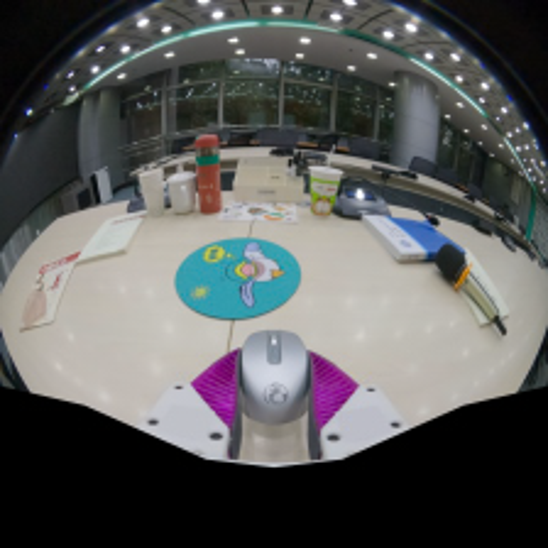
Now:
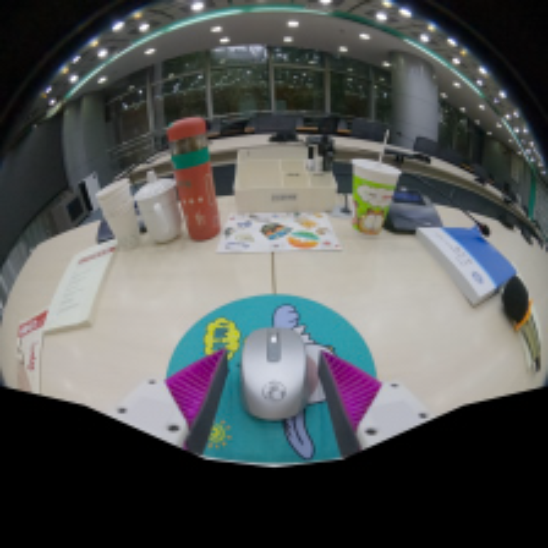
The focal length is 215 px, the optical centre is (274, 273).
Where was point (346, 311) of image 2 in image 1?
[289, 249]
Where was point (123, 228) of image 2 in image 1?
[154, 202]
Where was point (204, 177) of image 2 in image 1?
[215, 172]
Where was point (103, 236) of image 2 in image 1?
[133, 208]
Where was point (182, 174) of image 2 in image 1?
[201, 169]
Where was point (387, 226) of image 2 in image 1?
[336, 212]
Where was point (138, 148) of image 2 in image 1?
[148, 149]
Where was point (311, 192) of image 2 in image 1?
[286, 189]
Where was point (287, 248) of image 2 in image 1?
[262, 220]
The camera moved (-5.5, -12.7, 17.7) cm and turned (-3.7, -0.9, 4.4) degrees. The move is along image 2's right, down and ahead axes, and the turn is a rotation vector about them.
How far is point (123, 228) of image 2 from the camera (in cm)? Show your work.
Same point in image 1: (154, 202)
Lens distortion: too large to triangulate
Estimated depth ≈ 34.9 cm
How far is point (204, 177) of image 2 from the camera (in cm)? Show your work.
Same point in image 1: (215, 172)
Lens distortion: too large to triangulate
Estimated depth ≈ 31.3 cm
